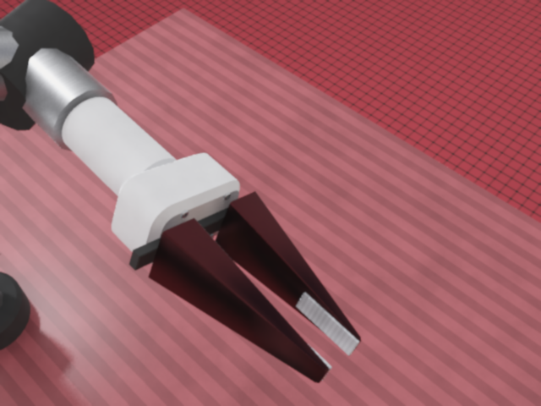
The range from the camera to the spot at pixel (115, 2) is 250.6 centimeters.
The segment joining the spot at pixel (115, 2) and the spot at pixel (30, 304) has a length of 216.5 centimeters.
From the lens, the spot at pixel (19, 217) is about 68.7 centimeters away.
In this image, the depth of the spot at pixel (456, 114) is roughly 210.7 centimeters.
